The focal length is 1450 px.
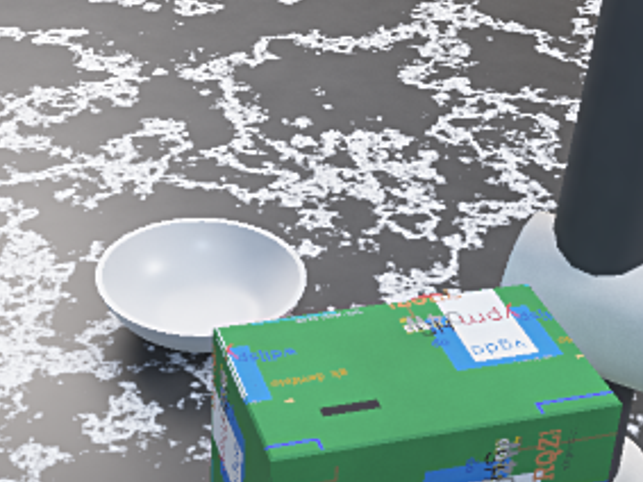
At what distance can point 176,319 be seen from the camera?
72.3 centimetres

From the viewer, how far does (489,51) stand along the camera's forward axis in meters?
1.02

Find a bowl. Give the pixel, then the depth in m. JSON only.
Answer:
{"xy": [198, 280], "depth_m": 0.752}

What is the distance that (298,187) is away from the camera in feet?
2.78

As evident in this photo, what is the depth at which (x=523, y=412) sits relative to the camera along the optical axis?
40.3cm

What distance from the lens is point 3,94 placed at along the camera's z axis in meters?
0.93

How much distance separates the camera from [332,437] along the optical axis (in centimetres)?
38.9
